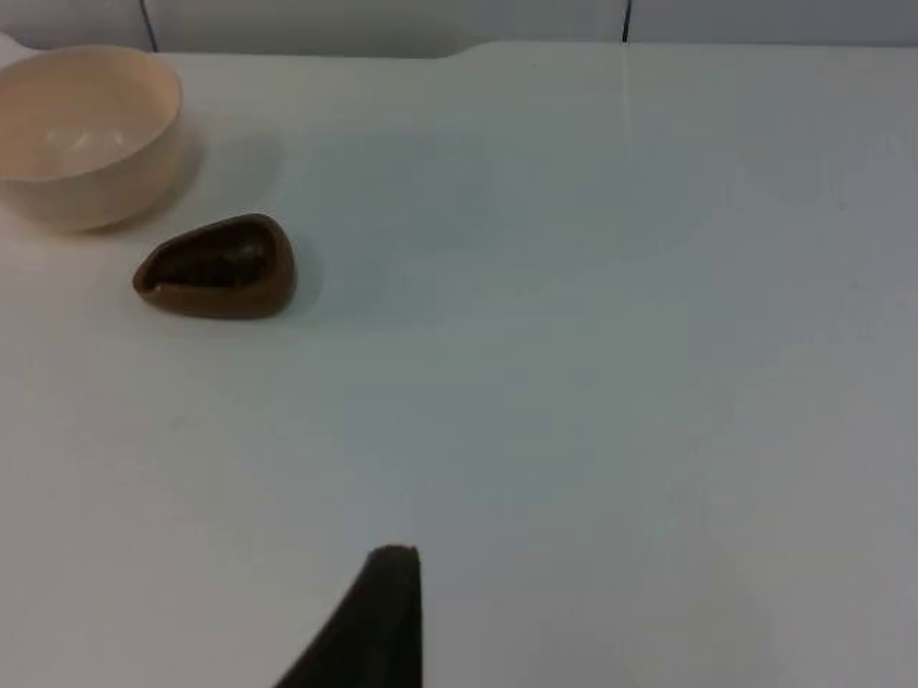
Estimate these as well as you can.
**How much distance separates the camera from the bowl near [79, 129]?**
Roughly 62.6 cm.

